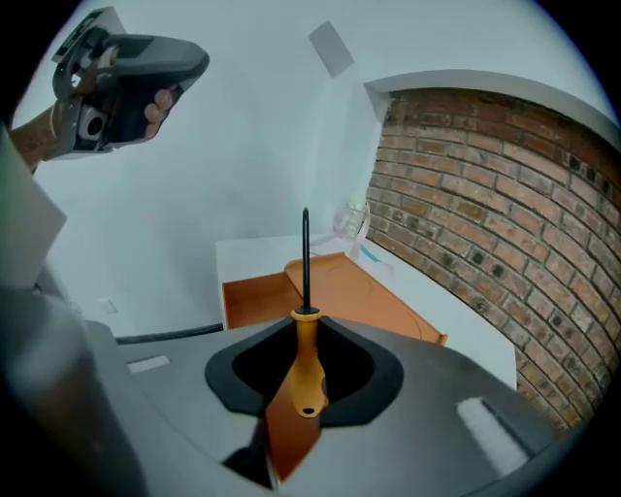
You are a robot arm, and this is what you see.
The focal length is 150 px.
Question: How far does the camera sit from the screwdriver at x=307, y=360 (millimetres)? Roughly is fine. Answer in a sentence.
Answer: Seen from the camera, the screwdriver at x=307, y=360 lies at a depth of 98 mm.

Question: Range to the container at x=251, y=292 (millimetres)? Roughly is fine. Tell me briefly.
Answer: The container at x=251, y=292 sits 236 mm from the camera.

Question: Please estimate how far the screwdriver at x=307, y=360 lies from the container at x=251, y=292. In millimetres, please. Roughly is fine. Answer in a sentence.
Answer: The vector from the screwdriver at x=307, y=360 to the container at x=251, y=292 has a length of 170 mm.

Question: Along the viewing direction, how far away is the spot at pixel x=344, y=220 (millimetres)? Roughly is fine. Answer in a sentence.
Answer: The camera is separated from the spot at pixel x=344, y=220 by 572 mm.

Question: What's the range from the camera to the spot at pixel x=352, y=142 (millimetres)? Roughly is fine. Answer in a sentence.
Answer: The camera is separated from the spot at pixel x=352, y=142 by 504 mm.

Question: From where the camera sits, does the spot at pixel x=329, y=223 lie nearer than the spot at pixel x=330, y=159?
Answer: no

